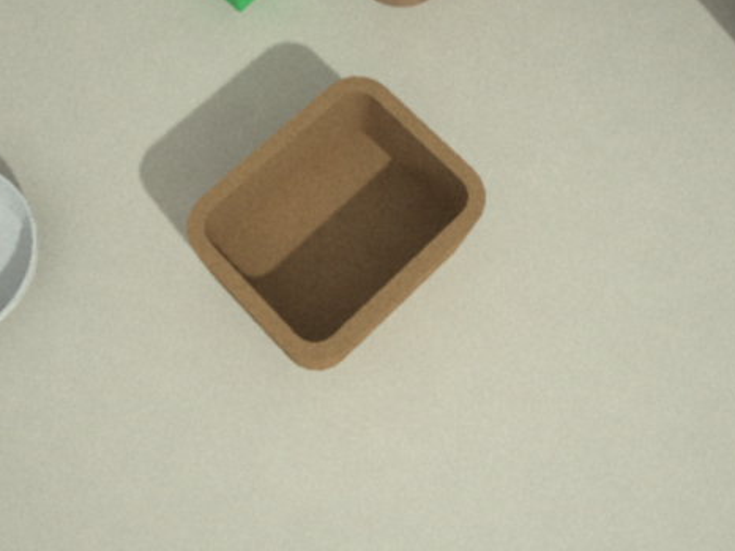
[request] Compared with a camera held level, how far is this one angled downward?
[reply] Approx. 77 deg.
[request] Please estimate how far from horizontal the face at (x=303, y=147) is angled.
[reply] Approx. 90 deg.
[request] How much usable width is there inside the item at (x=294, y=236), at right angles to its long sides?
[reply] Approx. 7 centimetres.
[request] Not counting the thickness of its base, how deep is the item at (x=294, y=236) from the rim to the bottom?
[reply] Approx. 4 centimetres.
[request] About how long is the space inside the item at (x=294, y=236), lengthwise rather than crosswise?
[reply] Approx. 9 centimetres.
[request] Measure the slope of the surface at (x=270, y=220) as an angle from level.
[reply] Approx. 0 deg.
